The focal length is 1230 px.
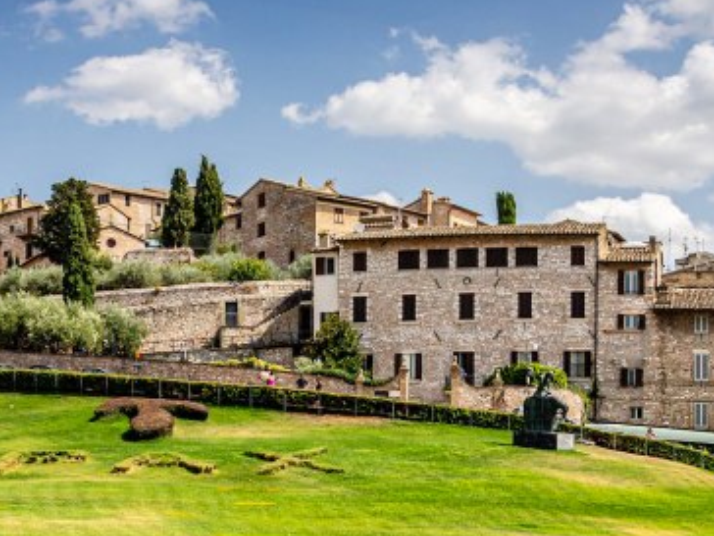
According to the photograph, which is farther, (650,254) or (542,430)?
(650,254)

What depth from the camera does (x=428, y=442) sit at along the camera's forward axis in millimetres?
52066

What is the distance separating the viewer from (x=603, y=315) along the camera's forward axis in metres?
77.1

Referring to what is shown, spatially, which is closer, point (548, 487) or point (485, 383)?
point (548, 487)

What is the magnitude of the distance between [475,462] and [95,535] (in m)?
21.8

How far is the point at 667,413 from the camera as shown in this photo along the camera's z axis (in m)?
76.0

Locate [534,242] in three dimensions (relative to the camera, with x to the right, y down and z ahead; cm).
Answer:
(1112, -158, 7803)

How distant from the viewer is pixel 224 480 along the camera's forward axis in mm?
40557

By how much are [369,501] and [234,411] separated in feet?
84.4

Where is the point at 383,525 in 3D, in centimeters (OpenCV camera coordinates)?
(69, 670, 3190)

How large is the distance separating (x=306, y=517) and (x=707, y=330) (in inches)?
1927

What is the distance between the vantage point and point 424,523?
108ft

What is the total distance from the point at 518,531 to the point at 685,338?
4689 cm

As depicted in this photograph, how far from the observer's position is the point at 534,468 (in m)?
45.6

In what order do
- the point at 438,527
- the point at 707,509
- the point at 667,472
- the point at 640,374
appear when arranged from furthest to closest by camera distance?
the point at 640,374
the point at 667,472
the point at 707,509
the point at 438,527

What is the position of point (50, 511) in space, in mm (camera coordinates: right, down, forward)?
(-7905, 6270, 30997)

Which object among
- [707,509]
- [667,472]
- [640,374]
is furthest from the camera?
[640,374]

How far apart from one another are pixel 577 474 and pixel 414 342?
34320 millimetres

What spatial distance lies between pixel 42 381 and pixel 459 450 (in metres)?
28.6

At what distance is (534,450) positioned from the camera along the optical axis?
5112 centimetres

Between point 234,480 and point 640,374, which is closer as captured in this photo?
point 234,480

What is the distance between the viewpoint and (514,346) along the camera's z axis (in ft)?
255

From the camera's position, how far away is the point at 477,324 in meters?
78.3
